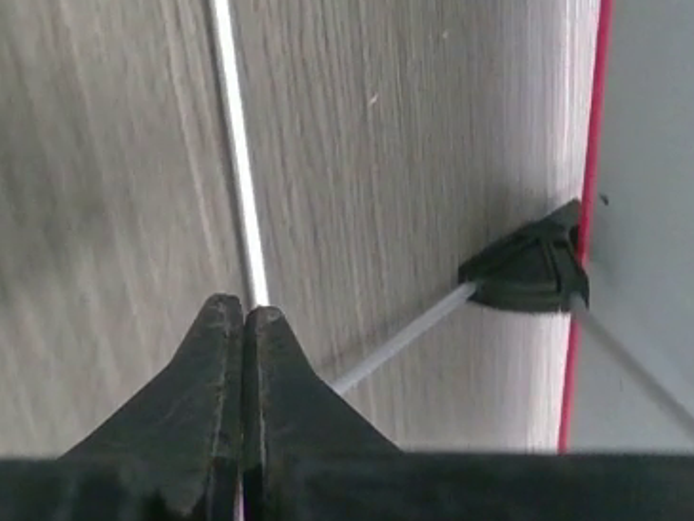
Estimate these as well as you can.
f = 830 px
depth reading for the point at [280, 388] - 4.0 in
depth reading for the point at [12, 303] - 6.4 in
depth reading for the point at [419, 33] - 9.3 in
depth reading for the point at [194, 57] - 7.1 in
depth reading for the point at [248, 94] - 7.7 in
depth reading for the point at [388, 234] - 10.0 in
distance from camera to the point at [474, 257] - 11.6 in
